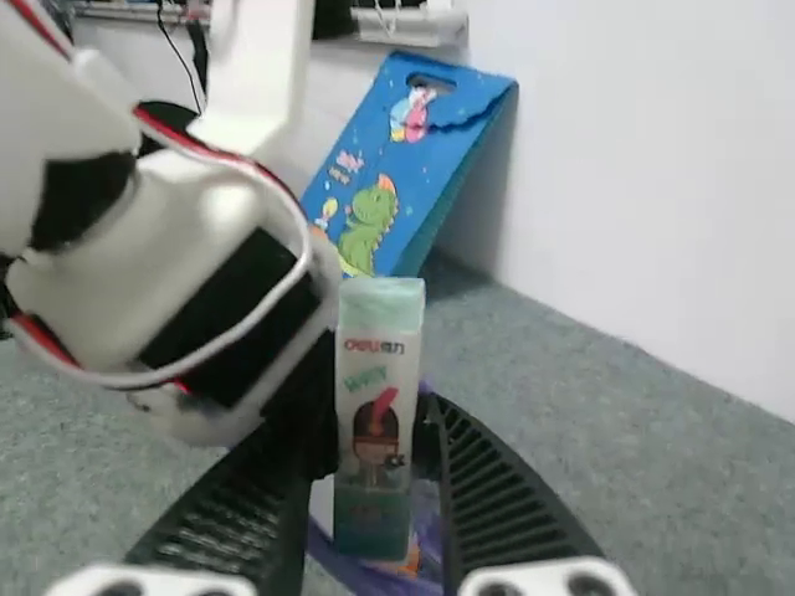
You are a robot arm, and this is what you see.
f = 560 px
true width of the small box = 15 mm
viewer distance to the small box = 119 mm
